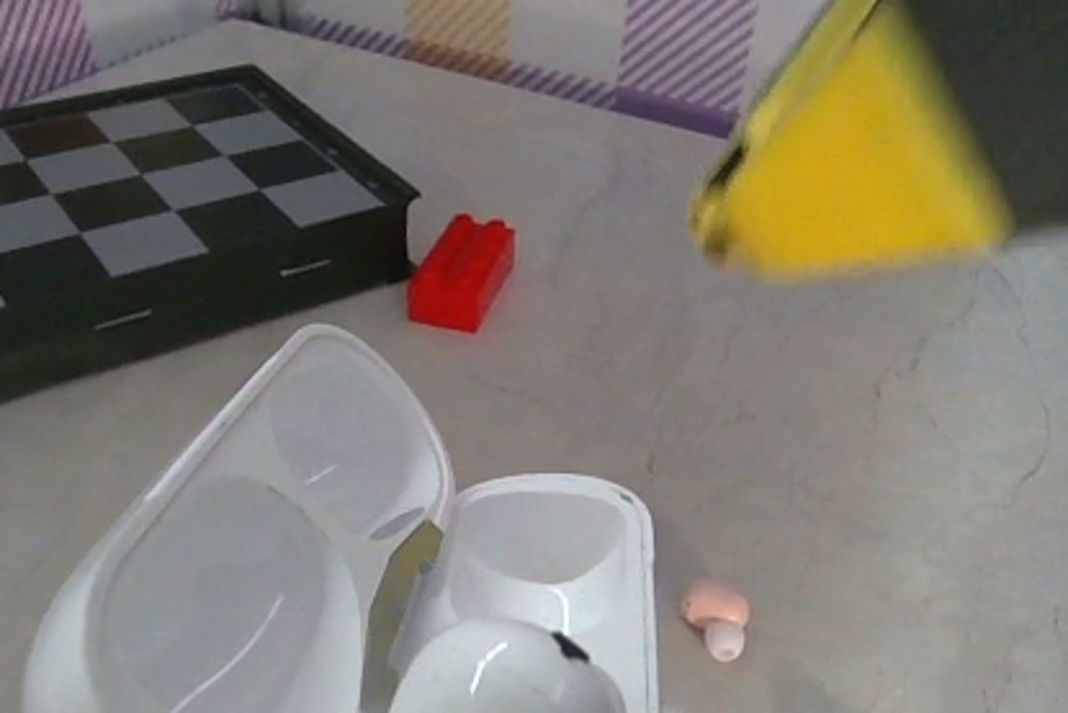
**Swinging the camera to the right, is the lid lost from view earlier or later than the middle of the current shot?**
earlier

**Moving at the same steady speed straight from the camera, which could the gripper reach first, the lid or the red block at pixel (461, 271)?**
the lid

**Suppose one were moved onto the camera's line of sight to the other, both keeping their distances. Which of the red block at pixel (461, 271) or the lid would do the blocking?**
the lid

**Which side edge, left or right, could the lid reach only after the longer sideways trip?**
right

**Sweeping a ruler's edge top-to-bottom across the picture, which object does it meet first, the red block at pixel (461, 271) or the lid?**
the red block

